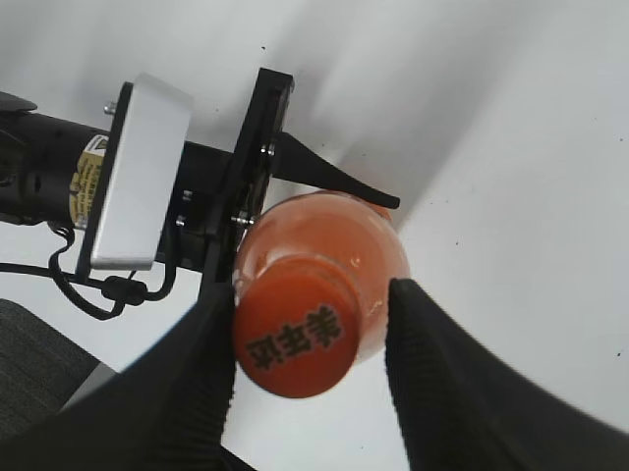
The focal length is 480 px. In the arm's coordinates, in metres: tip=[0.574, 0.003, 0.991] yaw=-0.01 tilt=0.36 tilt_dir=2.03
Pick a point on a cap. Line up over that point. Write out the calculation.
Cap: at (295, 339)
Where the gripper would land: (312, 318)
Error right in the image: about -0.001 m
Error up in the image: about 0.000 m
Image right, in the arm's axes = (cos(yaw), sin(yaw)) = (cos(-0.01), sin(-0.01)) = (1.000, -0.010)
Image up, in the arm's axes = (-sin(yaw), cos(yaw)) = (0.010, 1.000)
Move = error right * image right + error up * image up = -0.001 * (1.000, -0.010) + 0.000 * (0.010, 1.000) = (-0.001, 0.000) m
Goal = tip + move = (0.574, 0.003) + (-0.001, 0.000) = (0.573, 0.003) m
Length of the move = sqrt((-0.001)^2 + 0.000^2) = 0.001 m
Already lined up (within 0.02 m)? 0.001 < 0.02, so yes
